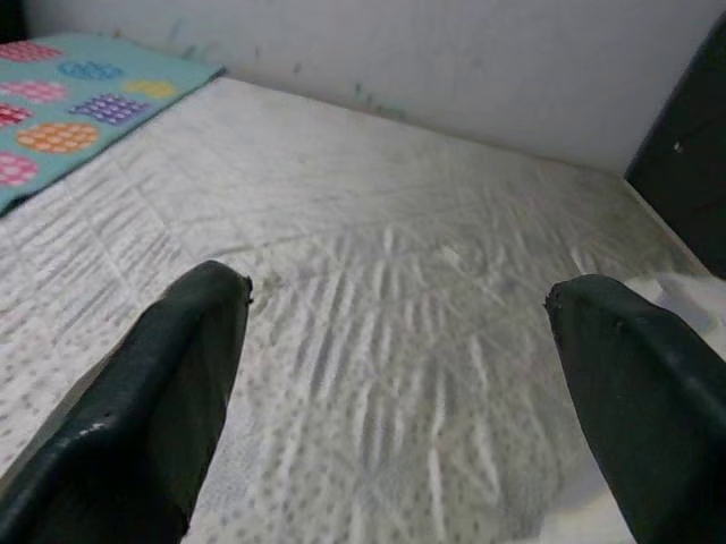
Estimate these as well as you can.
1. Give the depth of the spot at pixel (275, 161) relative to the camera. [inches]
36.4 inches.
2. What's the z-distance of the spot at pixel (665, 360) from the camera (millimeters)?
66 millimeters.
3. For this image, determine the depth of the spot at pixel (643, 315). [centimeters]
7.5 centimeters.
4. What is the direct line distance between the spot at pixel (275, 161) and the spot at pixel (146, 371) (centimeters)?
90.6 centimeters.
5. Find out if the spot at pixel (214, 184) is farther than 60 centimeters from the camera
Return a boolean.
True
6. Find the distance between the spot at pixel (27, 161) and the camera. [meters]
0.732 meters.
